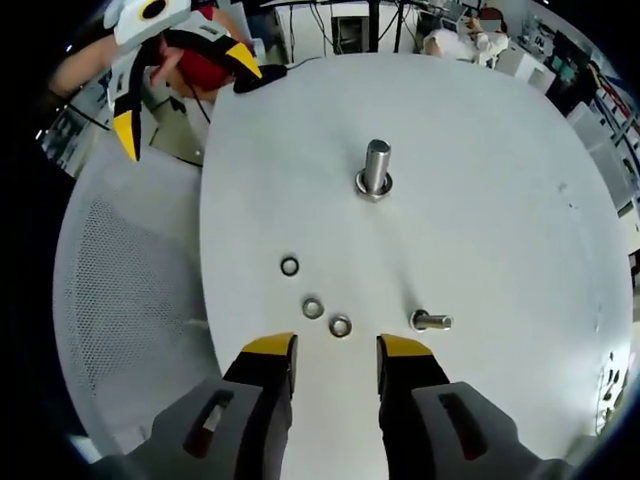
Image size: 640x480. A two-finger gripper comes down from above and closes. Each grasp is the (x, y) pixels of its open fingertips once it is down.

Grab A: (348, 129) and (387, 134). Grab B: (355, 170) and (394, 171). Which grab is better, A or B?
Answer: B

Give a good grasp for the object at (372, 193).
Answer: [[354, 166], [396, 172]]

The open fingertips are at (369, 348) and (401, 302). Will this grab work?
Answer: No

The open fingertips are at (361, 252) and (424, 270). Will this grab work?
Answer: No

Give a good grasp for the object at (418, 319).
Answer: [[403, 315], [455, 326]]

